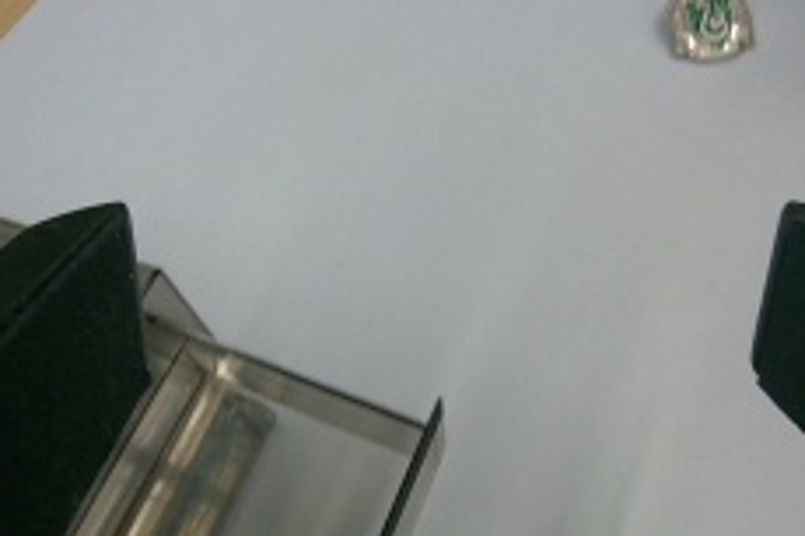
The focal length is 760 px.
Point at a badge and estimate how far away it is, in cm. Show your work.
Position in the image: (712, 19)
Edge pixels: (670, 17), (750, 17)
Apparent span = 750 - 670 = 80 px
Physical span ≈ 3.3 cm
Depth = focal length × physical span / apparent span = 760 × 3.3 / 80 = 31.4 cm
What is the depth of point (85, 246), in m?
0.083
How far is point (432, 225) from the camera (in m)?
0.301
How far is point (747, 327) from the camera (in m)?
0.261
